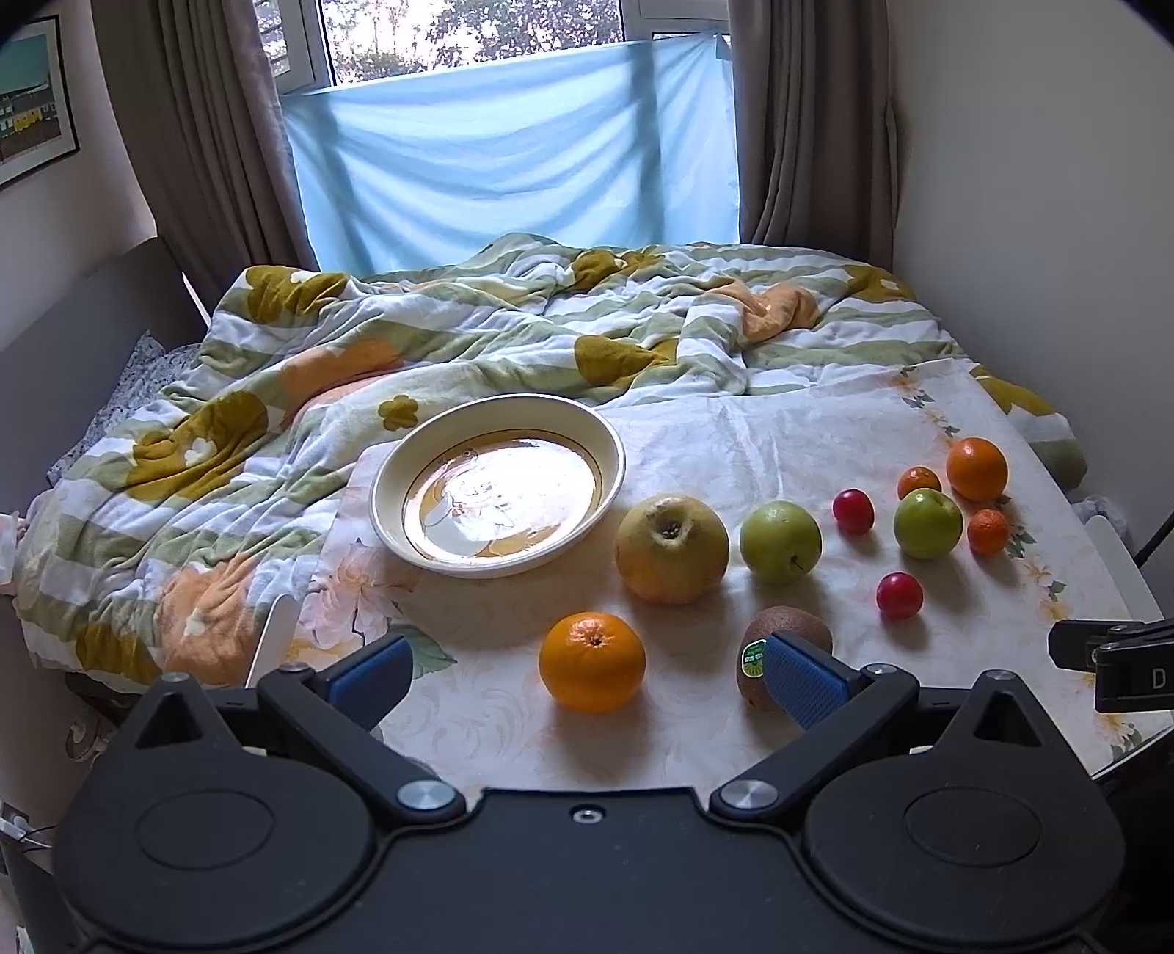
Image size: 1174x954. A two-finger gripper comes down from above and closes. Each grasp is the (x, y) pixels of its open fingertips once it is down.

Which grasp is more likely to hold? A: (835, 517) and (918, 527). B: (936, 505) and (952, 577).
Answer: B

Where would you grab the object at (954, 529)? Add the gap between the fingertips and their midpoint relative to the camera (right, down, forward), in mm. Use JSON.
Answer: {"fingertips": [[882, 531], [961, 542]], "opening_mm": 65, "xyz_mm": [238, 17, 335]}

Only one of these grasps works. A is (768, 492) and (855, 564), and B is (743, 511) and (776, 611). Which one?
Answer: B

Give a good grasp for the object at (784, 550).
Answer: [[726, 522], [823, 597]]

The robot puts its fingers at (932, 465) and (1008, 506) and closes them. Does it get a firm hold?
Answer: Yes

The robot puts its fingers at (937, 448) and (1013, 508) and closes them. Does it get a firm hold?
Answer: Yes

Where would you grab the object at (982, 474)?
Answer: [[941, 452], [1003, 509]]

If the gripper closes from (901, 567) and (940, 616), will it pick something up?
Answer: No

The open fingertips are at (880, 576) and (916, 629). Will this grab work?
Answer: Yes

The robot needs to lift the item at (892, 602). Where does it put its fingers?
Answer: [[876, 567], [910, 644]]

